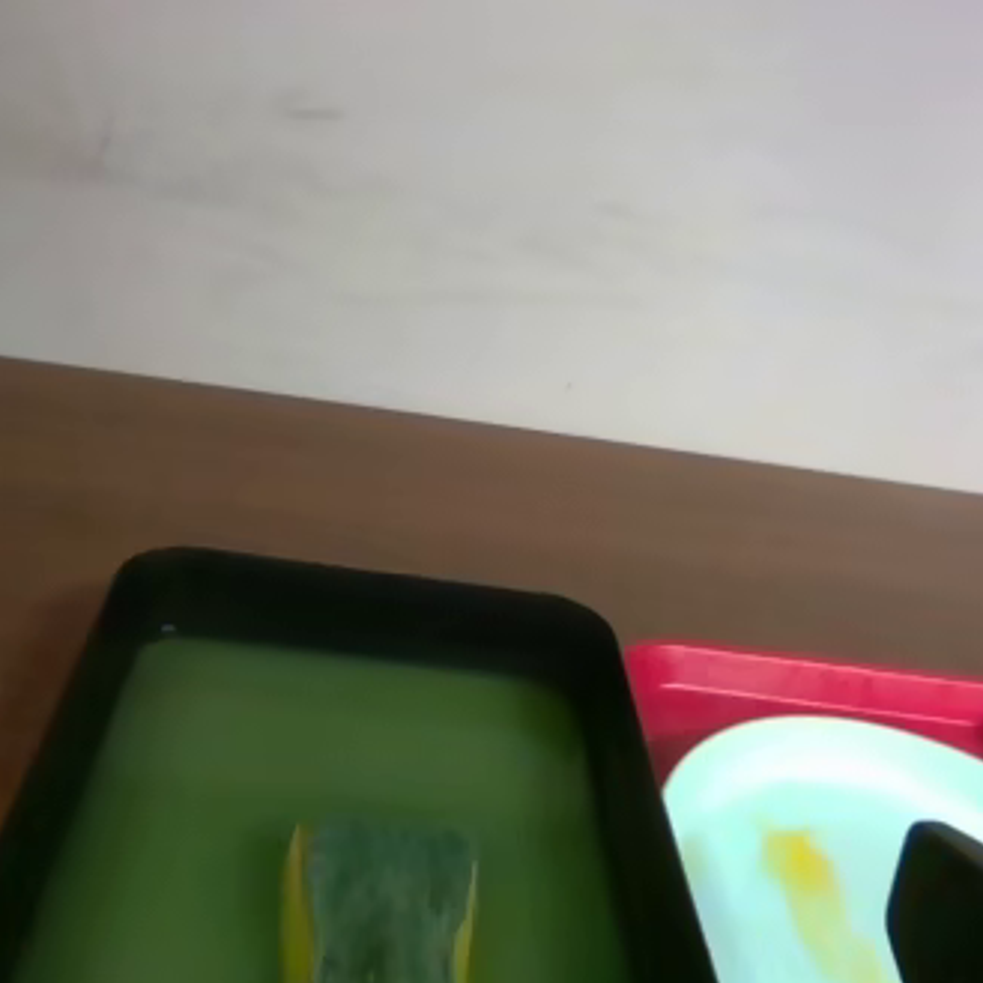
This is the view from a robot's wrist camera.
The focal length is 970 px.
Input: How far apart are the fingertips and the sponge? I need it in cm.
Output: 18.0 cm
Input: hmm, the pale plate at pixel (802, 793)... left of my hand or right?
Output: Right
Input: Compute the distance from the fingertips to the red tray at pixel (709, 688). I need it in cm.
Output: 34.3 cm
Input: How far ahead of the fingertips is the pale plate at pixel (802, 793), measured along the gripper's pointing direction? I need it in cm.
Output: 21.3 cm
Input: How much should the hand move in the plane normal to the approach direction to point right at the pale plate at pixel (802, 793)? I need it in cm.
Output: 14.2 cm to the right, 17.3 cm down
